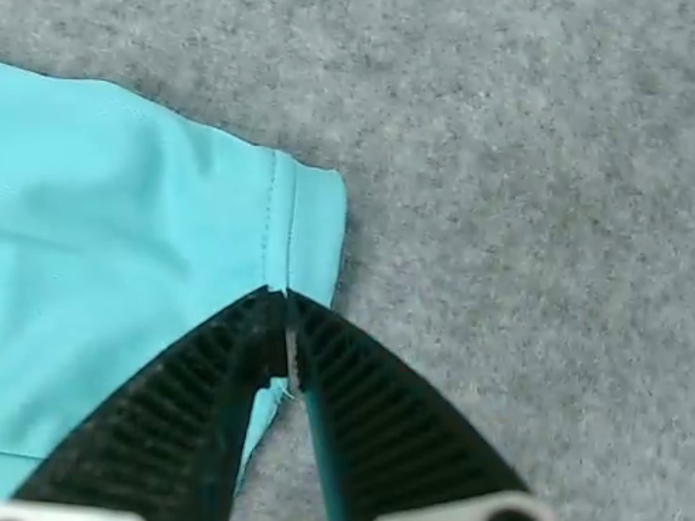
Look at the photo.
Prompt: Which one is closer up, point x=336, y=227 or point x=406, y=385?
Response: Point x=406, y=385

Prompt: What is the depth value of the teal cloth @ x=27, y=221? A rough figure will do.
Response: 8 inches

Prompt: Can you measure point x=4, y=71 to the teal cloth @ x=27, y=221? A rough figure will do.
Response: 2 inches

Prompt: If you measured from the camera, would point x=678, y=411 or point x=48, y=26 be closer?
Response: Point x=48, y=26

